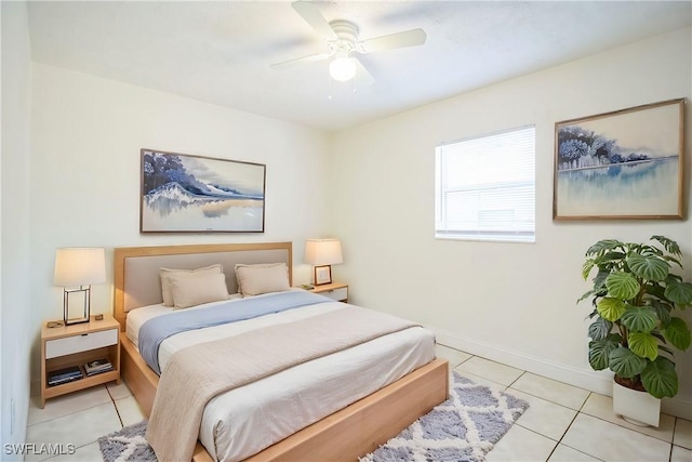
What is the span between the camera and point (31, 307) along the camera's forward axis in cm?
261

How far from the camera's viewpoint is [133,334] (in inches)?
107

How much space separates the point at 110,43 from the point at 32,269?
186 centimetres

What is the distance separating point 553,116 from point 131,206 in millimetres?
3842

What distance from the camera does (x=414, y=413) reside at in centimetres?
214

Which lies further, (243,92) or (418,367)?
(243,92)

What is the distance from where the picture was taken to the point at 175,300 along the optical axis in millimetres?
2936

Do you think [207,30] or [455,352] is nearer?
[207,30]

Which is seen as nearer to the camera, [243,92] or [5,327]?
[5,327]

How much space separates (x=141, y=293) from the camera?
3.06 metres

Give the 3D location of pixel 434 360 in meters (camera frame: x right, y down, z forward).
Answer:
(0.65, 0.96, 2.44)

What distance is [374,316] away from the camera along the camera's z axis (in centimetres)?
265

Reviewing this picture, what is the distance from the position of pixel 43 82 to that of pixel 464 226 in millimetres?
3932

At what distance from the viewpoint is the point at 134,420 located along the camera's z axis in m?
2.19

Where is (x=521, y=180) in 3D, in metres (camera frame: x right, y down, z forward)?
(1.61, -0.47, 3.03)

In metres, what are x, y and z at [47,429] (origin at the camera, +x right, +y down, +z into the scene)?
(-1.88, 1.25, 2.08)

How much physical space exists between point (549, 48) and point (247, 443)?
314 centimetres

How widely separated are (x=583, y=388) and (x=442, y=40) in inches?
113

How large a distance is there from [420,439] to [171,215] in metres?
2.94

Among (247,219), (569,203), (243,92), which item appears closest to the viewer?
(569,203)

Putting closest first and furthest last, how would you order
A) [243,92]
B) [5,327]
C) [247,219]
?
[5,327] → [243,92] → [247,219]

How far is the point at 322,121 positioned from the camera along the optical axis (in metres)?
4.24

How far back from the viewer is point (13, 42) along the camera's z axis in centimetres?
150
